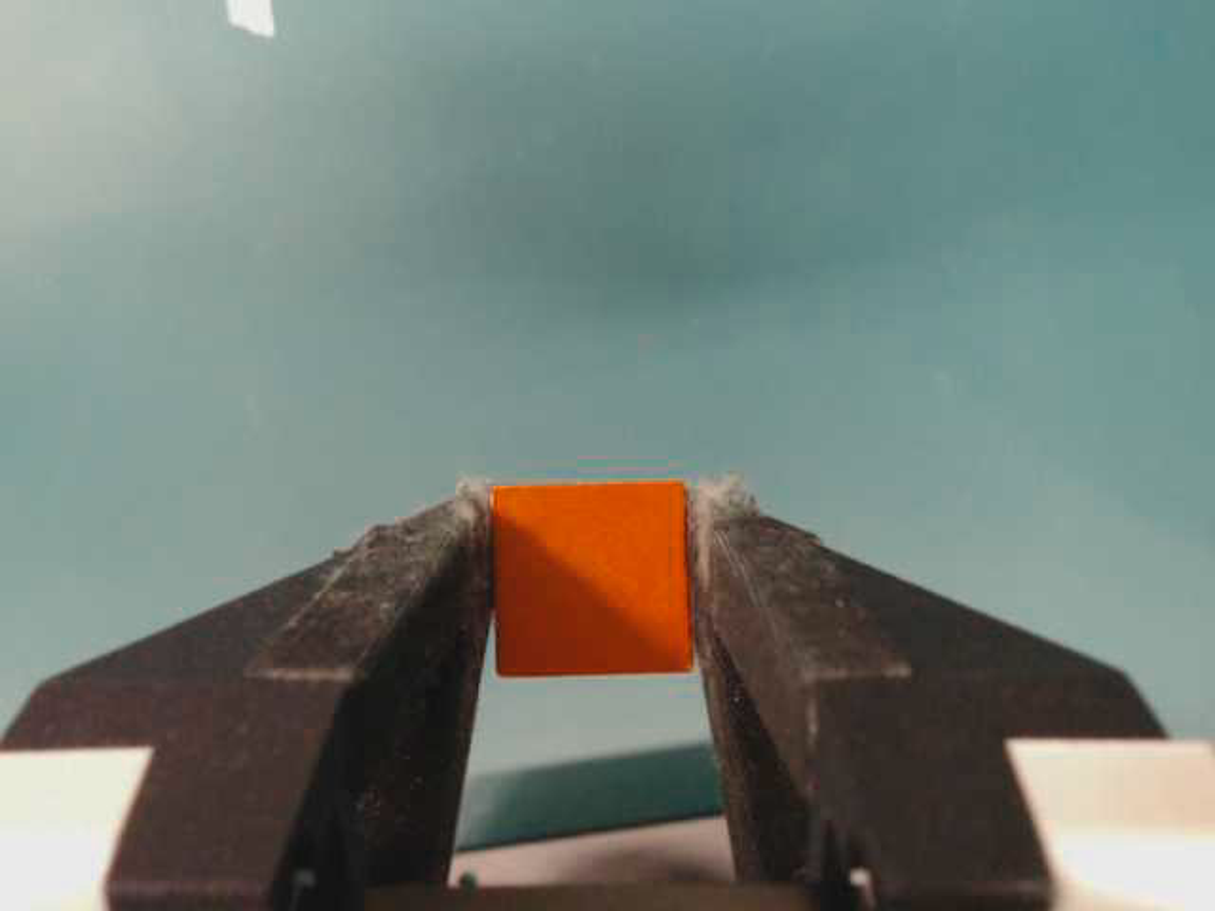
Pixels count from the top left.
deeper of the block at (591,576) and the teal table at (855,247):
teal table
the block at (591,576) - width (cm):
2.4
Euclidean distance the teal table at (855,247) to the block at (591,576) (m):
0.197
